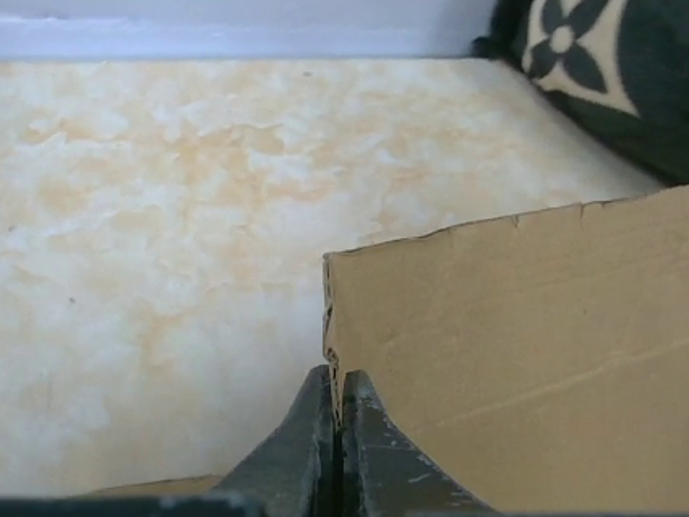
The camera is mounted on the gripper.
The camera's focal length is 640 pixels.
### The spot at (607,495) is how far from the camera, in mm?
approx. 243 millimeters

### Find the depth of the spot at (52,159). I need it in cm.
approx. 39.2 centimeters

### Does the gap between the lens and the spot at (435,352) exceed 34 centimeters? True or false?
false

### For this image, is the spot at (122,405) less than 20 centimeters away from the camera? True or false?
false

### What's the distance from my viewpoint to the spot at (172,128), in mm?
approx. 430 millimeters

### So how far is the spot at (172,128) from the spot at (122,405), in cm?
approx. 19.6 centimeters

